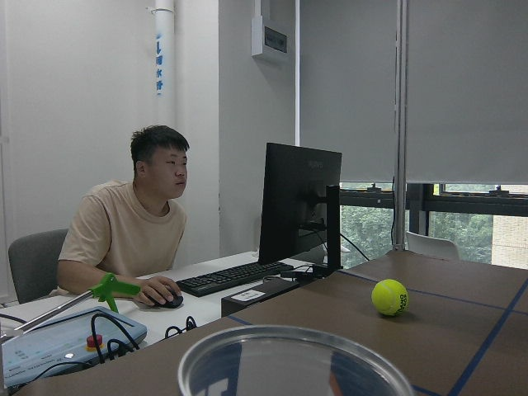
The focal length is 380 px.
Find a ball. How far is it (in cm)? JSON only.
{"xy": [389, 296], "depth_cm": 71.7}
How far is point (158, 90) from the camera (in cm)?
245.1
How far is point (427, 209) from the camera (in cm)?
264.8
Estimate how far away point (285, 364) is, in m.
0.495
